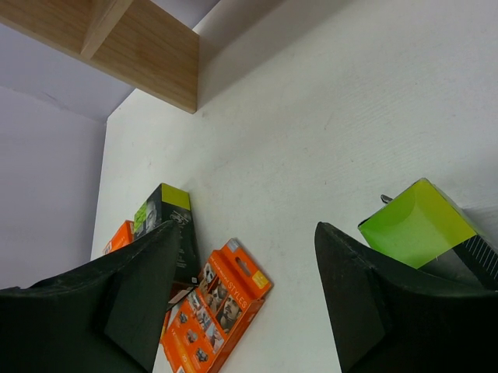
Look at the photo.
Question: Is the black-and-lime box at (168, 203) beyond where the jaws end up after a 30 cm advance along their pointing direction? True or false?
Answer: false

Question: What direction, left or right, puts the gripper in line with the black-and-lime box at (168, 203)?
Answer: I'm going with left.

